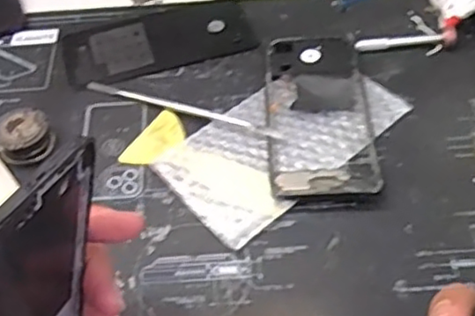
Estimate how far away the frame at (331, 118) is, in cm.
46.9
